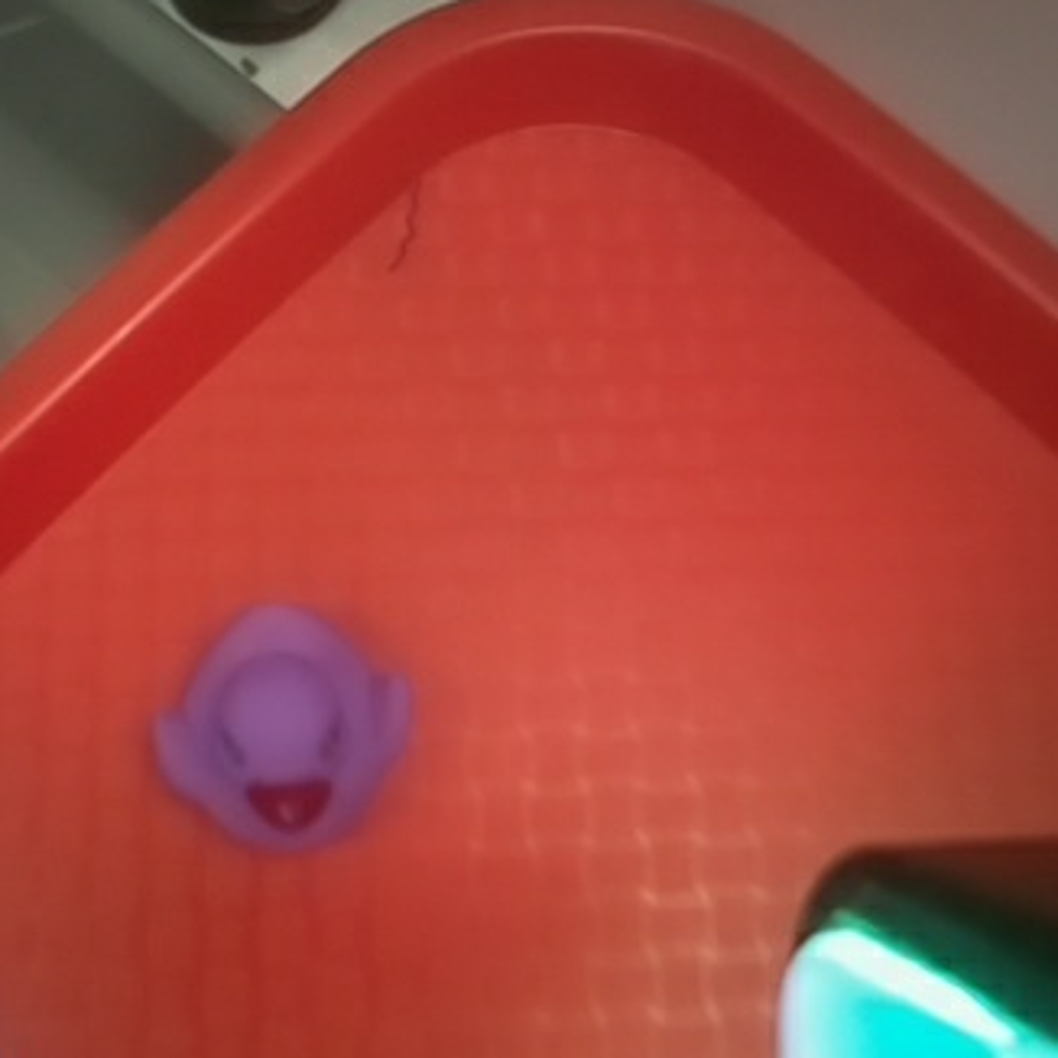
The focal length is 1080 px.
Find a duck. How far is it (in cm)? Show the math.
Location: (283, 735)
Edges: (215, 825), (353, 645)
Size in the image = sqrt((353 - 215)**2 + (825 - 645)**2) = 227 px
Real size ~ 3.2 cm
Distance = focal length * real size / size in the image = 1080 * 3.2 / 227 = 15.2 cm
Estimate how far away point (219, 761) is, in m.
0.143
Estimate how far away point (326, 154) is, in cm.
17.0
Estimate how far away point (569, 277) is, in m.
0.178
